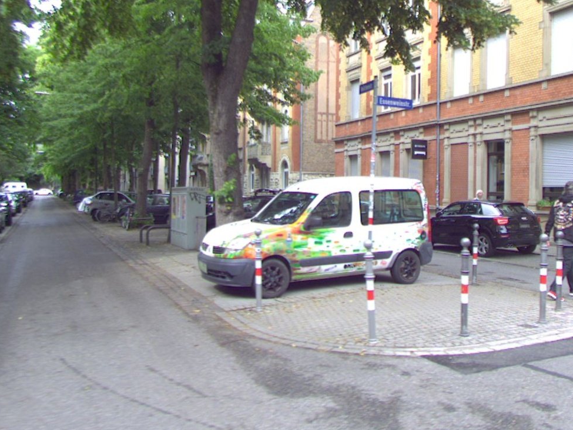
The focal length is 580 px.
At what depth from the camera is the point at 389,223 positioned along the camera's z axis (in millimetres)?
9577

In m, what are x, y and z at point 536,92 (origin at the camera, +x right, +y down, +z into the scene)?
(8.22, -3.88, 18.82)

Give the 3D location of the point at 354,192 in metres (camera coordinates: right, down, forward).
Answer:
(1.10, -0.35, 9.32)

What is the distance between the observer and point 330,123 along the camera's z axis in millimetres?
38380

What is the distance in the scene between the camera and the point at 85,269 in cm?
1203

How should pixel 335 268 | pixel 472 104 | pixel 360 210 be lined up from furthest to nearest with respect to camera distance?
pixel 472 104, pixel 360 210, pixel 335 268

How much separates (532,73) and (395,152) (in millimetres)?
8227

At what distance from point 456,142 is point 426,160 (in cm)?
187

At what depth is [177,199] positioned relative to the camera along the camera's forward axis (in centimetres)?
1637

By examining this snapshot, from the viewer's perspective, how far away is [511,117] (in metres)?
19.8

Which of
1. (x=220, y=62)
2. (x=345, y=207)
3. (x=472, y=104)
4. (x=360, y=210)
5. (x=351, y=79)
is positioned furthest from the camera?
(x=351, y=79)

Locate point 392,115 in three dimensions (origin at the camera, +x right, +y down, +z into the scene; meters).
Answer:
(4.89, -4.40, 26.50)

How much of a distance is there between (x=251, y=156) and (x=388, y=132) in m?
16.7

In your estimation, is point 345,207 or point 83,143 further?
point 83,143

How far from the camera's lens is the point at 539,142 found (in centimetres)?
1878

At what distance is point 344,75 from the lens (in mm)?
30995

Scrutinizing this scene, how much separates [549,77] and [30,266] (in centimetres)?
1590

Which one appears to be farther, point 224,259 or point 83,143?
point 83,143

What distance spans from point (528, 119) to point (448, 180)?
4539 mm

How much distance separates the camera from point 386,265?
9562 millimetres

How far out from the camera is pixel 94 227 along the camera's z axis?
25.3 meters

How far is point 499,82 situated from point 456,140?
9.41 ft

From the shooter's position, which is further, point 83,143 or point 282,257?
point 83,143
